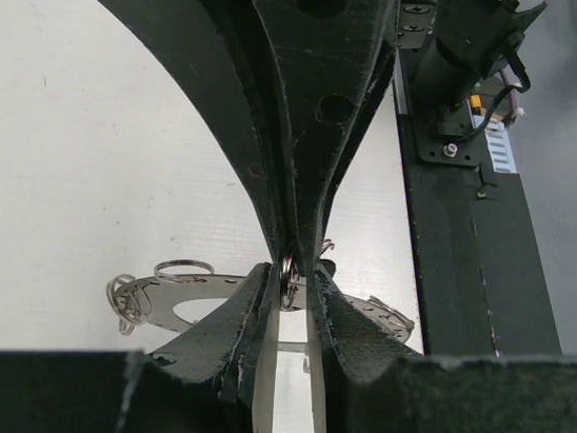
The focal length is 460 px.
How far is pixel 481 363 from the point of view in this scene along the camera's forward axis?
0.109 ft

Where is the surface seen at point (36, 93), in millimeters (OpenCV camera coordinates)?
(-228, -111, 415)

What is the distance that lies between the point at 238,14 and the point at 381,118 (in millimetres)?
409

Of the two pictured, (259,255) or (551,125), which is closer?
(259,255)

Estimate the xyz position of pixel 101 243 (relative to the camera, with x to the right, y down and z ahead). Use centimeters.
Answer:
(-15.0, 2.2, 36.9)

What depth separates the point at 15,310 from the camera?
0.337 metres

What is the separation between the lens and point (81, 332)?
339 millimetres

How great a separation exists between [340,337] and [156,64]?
0.427 m

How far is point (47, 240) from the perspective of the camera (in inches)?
14.28

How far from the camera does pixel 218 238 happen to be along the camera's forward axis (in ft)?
1.275

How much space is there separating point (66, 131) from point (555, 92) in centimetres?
54.1

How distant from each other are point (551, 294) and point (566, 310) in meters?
0.020

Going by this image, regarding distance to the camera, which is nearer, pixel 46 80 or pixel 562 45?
pixel 46 80

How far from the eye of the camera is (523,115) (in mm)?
517

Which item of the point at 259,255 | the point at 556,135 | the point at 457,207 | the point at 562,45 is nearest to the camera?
the point at 259,255

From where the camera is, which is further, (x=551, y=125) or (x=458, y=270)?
(x=551, y=125)

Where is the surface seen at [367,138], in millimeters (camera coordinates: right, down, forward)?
(81, -79, 462)

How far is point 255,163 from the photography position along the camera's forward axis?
120mm

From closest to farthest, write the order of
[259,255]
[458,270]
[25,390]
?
[25,390] → [259,255] → [458,270]

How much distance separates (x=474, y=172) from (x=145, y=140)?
32.6cm

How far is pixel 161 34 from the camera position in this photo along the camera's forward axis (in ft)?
0.293

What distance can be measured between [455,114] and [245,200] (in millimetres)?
249

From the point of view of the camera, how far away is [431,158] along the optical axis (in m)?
0.458
